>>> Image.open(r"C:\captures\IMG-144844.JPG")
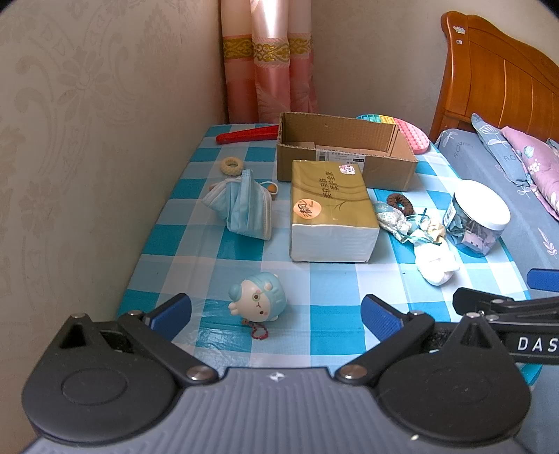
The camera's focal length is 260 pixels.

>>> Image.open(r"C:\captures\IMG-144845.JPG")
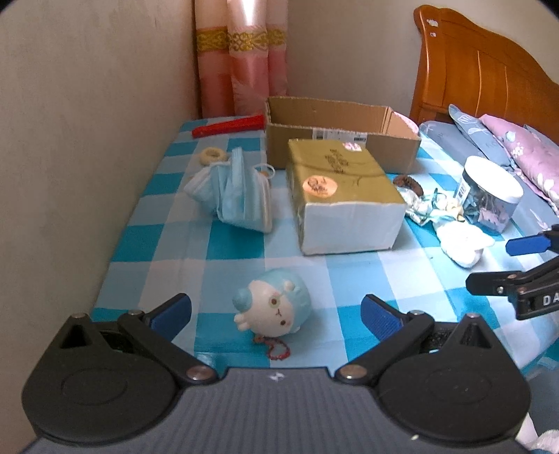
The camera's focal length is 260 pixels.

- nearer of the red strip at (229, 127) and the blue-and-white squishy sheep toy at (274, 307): The blue-and-white squishy sheep toy
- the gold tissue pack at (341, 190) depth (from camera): 0.216 m
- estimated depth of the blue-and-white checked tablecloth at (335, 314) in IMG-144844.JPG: 0.257 m
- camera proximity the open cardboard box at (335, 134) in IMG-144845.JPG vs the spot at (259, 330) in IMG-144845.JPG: The spot at (259, 330) in IMG-144845.JPG
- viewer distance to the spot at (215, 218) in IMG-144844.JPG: 0.360 m
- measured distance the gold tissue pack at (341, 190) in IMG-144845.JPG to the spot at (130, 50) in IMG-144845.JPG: 0.313 m
